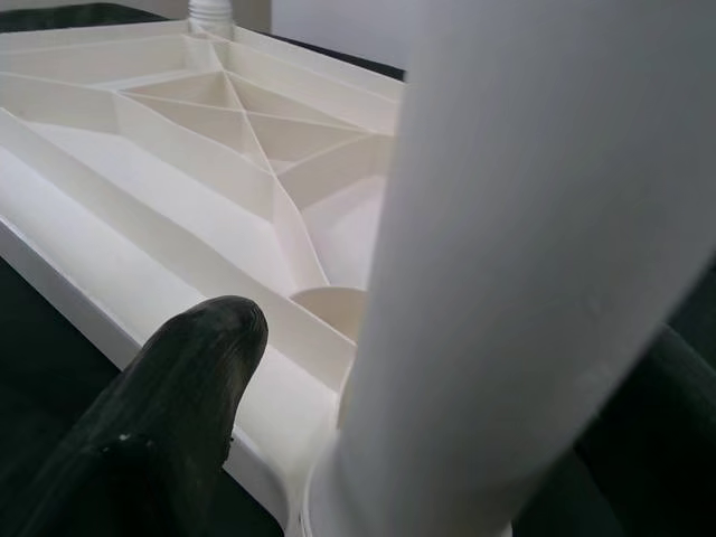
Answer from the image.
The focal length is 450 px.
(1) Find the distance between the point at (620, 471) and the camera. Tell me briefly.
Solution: Around 65 mm.
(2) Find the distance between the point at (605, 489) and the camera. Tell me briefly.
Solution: Around 67 mm.
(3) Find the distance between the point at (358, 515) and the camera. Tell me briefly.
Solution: Around 82 mm.
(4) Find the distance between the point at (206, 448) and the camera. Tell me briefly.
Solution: Around 63 mm.
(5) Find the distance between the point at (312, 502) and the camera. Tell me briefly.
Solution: Around 94 mm.
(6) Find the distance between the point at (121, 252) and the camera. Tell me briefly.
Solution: Around 177 mm.
